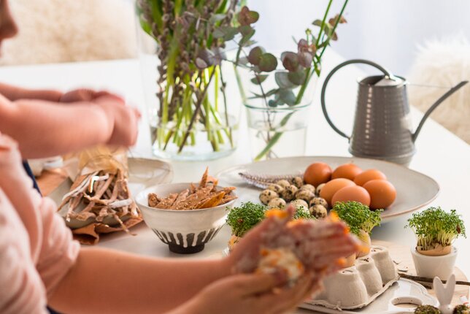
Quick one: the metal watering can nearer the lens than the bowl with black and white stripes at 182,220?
no

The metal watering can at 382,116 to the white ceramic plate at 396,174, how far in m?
0.13 m

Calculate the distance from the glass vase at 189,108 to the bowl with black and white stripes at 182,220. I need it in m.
0.46 m

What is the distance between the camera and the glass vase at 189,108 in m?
2.00 m

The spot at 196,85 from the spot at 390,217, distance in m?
0.49 m

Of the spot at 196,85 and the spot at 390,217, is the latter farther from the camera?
no

